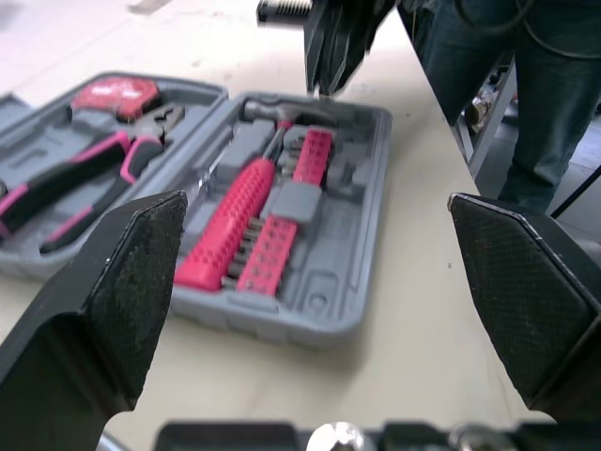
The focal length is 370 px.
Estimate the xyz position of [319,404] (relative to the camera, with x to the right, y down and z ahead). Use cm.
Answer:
(0.8, 7.1, 14.4)

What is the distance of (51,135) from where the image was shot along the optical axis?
0.851 ft

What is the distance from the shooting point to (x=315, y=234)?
0.654 ft

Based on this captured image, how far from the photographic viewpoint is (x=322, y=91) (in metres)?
0.228

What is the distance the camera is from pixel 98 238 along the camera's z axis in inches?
2.60

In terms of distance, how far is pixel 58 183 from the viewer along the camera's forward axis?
201 mm

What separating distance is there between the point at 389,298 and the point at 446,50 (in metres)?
0.806

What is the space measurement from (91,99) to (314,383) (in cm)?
25.3

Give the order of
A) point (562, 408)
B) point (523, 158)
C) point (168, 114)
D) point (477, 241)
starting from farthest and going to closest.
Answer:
point (523, 158) → point (168, 114) → point (477, 241) → point (562, 408)

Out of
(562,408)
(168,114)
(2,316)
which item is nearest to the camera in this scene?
(562,408)

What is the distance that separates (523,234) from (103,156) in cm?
22.5

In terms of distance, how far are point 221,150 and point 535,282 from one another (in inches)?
8.14

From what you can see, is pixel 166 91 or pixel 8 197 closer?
pixel 8 197

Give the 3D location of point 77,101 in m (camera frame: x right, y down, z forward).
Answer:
(-0.165, -0.092, 0.268)

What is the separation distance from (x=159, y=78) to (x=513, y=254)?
11.91 inches

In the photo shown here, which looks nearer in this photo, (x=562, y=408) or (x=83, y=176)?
(x=562, y=408)

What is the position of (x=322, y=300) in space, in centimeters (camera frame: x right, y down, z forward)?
(1.1, 3.6, 17.6)

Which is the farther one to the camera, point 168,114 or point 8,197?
point 168,114

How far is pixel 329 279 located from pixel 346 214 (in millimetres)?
47

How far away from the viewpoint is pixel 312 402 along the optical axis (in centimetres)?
14.5

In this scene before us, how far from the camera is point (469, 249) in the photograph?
9.0cm

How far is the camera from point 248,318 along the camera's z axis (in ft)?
0.476

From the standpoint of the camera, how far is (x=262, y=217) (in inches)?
7.47
